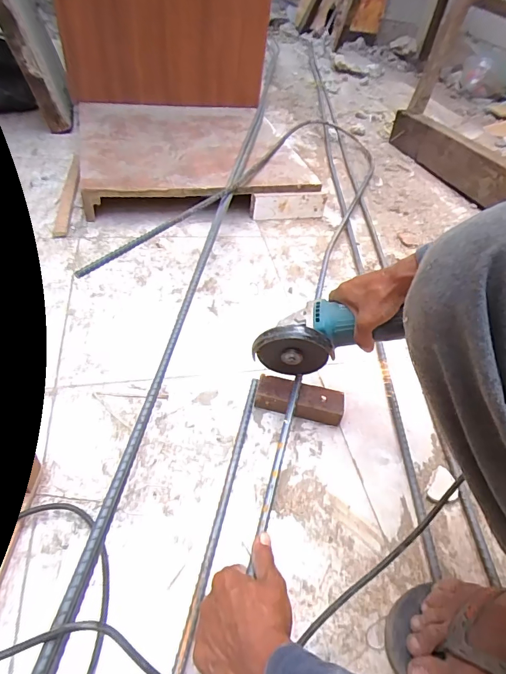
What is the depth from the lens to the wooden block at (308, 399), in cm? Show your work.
Opposite edges: (257, 389), (344, 410)
Physical size across the view: about 13.1 cm
Size in the image = sqrt((344 - 257)^2 + (410 - 389)^2) = 89 px
Focal length: about 410 px
Distance from the camera = focal length * physical size / size in the image = 410 * 13.1 / 89 = 60.3 cm
